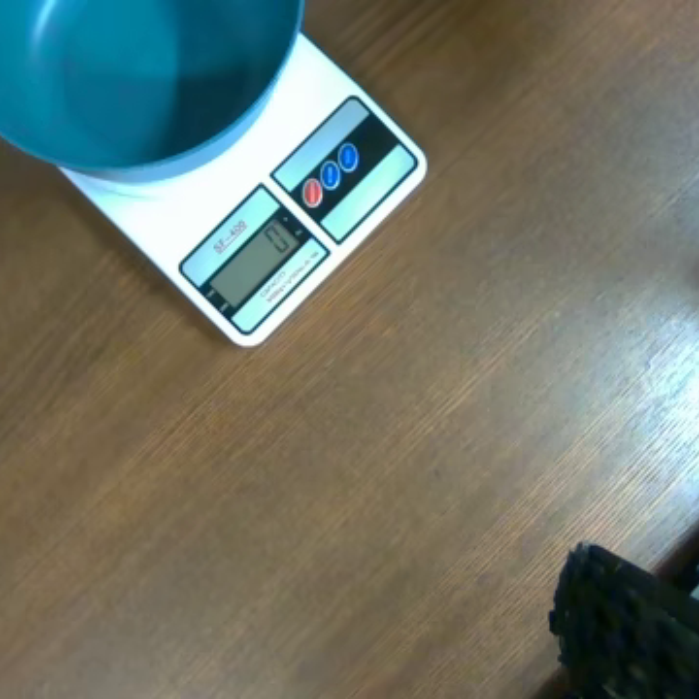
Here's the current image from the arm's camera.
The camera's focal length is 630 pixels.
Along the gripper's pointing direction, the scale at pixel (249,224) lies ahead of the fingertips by 0.28 meters.
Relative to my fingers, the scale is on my left.
